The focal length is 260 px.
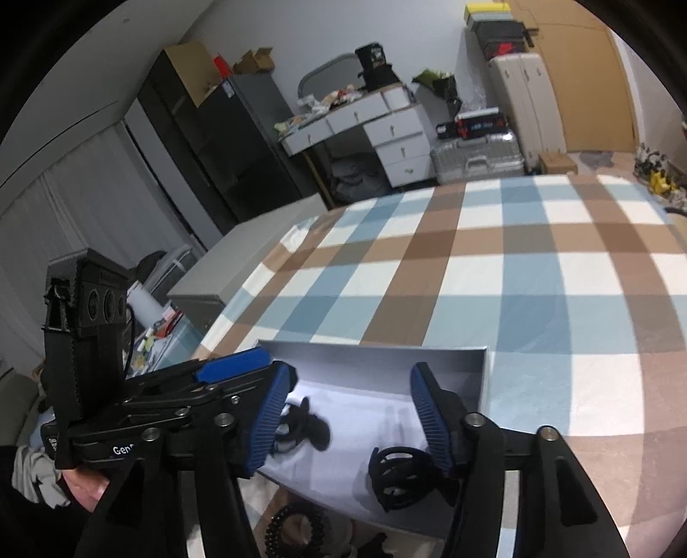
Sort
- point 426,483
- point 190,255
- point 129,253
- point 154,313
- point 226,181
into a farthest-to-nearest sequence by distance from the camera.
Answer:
point 129,253 > point 226,181 > point 190,255 > point 154,313 > point 426,483

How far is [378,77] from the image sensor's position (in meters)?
1.149

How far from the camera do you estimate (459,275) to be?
0.260 metres

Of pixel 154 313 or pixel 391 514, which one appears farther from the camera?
pixel 154 313

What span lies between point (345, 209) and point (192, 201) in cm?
269.8

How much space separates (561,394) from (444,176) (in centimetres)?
132.4

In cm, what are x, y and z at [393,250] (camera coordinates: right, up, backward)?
(5.7, 6.6, -35.5)

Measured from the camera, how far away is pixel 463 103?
1.142 m

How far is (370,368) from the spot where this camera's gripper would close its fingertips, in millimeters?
51

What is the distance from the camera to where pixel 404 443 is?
0.524ft

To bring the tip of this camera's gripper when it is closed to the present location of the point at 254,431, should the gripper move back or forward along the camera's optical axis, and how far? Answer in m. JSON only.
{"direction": "back", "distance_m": 0.060}

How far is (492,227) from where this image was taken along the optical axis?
0.293 m

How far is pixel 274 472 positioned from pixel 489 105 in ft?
6.725

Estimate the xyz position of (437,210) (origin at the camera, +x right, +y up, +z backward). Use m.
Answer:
(0.136, 0.137, -0.385)

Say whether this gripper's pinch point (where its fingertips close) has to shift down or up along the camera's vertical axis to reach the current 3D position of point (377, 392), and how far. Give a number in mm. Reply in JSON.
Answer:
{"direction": "down", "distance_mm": 38}

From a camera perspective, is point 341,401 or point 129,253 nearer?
point 341,401

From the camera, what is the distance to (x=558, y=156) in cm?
89.2

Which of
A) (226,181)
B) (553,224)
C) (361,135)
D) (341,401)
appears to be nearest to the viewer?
(341,401)

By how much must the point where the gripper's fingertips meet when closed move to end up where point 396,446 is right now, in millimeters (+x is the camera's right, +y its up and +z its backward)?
(30, -65, -31)

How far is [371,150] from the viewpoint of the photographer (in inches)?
72.00

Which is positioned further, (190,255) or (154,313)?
(190,255)

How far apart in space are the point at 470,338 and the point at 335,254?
275 millimetres

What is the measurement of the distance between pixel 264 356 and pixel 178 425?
0.115 metres

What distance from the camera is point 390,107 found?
123.0cm

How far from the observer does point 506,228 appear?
0.279 meters

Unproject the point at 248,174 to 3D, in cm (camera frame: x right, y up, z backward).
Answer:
(-84.2, 101.6, -189.0)

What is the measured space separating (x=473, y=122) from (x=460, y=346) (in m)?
1.252
